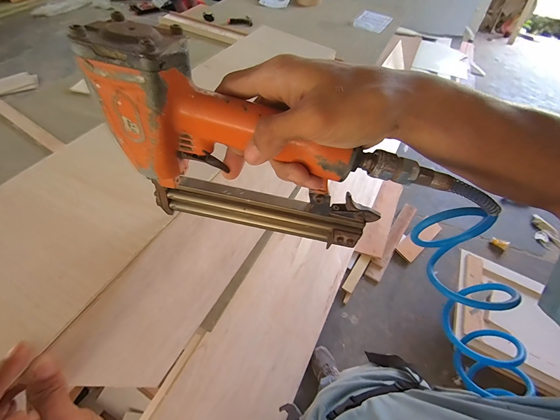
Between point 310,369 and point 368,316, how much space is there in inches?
16.32

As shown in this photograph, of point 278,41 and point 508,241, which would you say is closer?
point 278,41

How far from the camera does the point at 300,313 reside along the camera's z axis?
1.153m

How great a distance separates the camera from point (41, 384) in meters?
0.209

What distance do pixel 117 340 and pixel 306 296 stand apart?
94.7cm

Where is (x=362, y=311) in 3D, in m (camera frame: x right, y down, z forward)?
(0.439, 0.541, 1.398)

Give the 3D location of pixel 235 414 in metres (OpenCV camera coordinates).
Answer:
(-0.147, 0.672, 0.861)

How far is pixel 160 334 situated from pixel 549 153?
52.9 cm

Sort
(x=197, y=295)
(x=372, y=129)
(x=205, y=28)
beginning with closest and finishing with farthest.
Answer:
(x=372, y=129) → (x=197, y=295) → (x=205, y=28)

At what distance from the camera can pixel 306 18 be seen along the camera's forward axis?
1.628 meters

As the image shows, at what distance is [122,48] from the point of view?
0.514 feet

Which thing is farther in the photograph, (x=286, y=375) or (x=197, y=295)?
(x=286, y=375)

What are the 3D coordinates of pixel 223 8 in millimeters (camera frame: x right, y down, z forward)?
(-358, -1274, 1659)

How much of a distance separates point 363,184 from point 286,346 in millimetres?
1130

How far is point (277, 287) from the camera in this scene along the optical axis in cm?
101.8

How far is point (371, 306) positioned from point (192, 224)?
1328 millimetres

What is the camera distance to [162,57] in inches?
6.41

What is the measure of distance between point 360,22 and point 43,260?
2011 mm

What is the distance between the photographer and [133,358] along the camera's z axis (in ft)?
1.257

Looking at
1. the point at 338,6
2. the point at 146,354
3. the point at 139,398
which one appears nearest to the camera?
the point at 146,354

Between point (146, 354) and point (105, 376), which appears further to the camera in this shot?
point (146, 354)

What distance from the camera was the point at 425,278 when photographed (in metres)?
1.507

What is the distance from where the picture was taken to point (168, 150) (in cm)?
21.3
